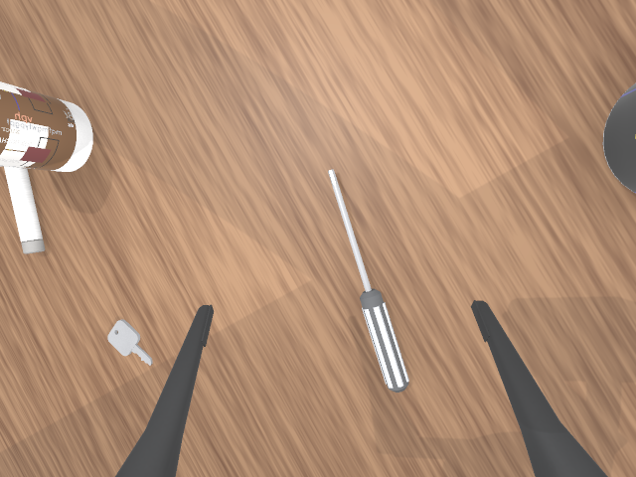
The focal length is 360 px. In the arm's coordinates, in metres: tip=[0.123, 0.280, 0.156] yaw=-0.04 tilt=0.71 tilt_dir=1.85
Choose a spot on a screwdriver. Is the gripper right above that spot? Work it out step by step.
Screwdriver: pixel (376, 313)
Spot straight below the gripper: (372, 259)
Gap right in the image ≈ 0.004 m
Gap up in the image ≈ -0.033 m
Image right, in the arm's axes = (cos(yaw), sin(yaw)) = (cos(-0.04), sin(-0.04)) = (0.999, -0.040)
Image up, in the arm's axes = (-sin(yaw), cos(yaw)) = (0.040, 0.999)
Move = gap right × image right + gap up × image up = 0.004 × (0.999, -0.040) + (-0.033) × (0.040, 0.999) = (0.003, -0.033) m
Goal = tip + move = (0.123, 0.280) + (0.003, -0.033) = (0.126, 0.247) m
Distance to move = √(0.003² + (-0.033)²) = 0.033 m
Lined up (within 0.02 m)? 0.033 ≥ 0.02, so no
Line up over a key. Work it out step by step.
Key: pixel (127, 341)
Spot straight below the gripper: (372, 259)
Gap right in the image ≈ -0.204 m
Gap up in the image ≈ -0.074 m
Image right, in the arm's axes = (cos(yaw), sin(yaw)) = (cos(-0.04), sin(-0.04)) = (0.999, -0.040)
Image up, in the arm's axes = (-sin(yaw), cos(yaw)) = (0.040, 0.999)
Move = gap right × image right + gap up × image up = -0.204 × (0.999, -0.040) + (-0.074) × (0.040, 0.999) = (-0.207, -0.066) m
Goal = tip + move = (0.123, 0.280) + (-0.207, -0.066) = (-0.084, 0.214) m
Distance to move = √((-0.207)² + (-0.066)²) = 0.217 m
Lined up to begin with (within 0.02 m)? 0.217 ≥ 0.02, so no
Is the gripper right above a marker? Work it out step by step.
Marker: pixel (25, 210)
Spot straight below the gripper: (372, 259)
Gap right in the image ≈ -0.291 m
Gap up in the image ≈ 0.036 m
Image right, in the arm's axes = (cos(yaw), sin(yaw)) = (cos(-0.04), sin(-0.04)) = (0.999, -0.040)
Image up, in the arm's axes = (-sin(yaw), cos(yaw)) = (0.040, 0.999)
Move = gap right × image right + gap up × image up = -0.291 × (0.999, -0.040) + 0.036 × (0.040, 0.999) = (-0.289, 0.048) m
Goal = tip + move = (0.123, 0.280) + (-0.289, 0.048) = (-0.166, 0.328) m
Distance to move = √((-0.289)² + 0.048²) = 0.293 m
Lined up (within 0.02 m)? 0.293 ≥ 0.02, so no
